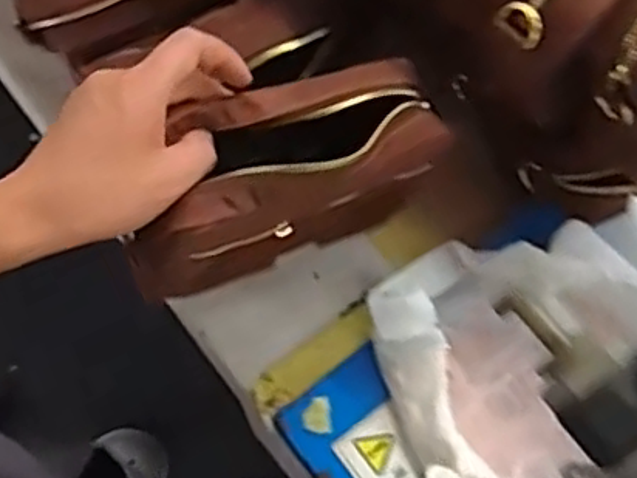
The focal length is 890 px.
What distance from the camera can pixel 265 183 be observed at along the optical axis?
0.447 meters

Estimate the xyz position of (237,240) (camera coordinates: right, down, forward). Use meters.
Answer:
(-0.043, 0.000, 0.470)

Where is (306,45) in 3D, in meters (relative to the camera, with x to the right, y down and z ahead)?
(-0.007, -0.119, 0.542)

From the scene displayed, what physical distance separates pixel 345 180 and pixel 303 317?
162 mm

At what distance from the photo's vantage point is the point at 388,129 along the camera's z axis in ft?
1.550

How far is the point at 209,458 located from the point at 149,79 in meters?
0.973

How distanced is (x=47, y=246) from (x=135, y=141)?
0.212 feet

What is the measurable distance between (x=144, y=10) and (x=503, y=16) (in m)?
0.227

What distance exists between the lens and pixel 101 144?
1.361 ft

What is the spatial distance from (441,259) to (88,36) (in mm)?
262

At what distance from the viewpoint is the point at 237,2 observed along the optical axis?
558 millimetres

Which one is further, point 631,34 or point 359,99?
point 359,99

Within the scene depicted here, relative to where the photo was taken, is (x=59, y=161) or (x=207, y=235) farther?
(x=207, y=235)

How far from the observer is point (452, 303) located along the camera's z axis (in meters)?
0.552

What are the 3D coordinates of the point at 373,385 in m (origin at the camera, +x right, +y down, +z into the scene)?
(0.033, 0.089, 0.551)

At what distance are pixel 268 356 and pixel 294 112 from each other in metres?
0.185

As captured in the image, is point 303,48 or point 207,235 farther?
point 303,48

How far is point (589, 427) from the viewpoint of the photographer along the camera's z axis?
0.193m

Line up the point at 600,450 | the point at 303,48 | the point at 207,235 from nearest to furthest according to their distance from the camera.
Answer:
1. the point at 600,450
2. the point at 207,235
3. the point at 303,48

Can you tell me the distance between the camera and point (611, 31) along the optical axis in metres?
0.430

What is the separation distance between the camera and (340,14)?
549 mm

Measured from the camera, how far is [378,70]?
0.504 m

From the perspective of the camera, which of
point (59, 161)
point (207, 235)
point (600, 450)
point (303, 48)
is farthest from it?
point (303, 48)
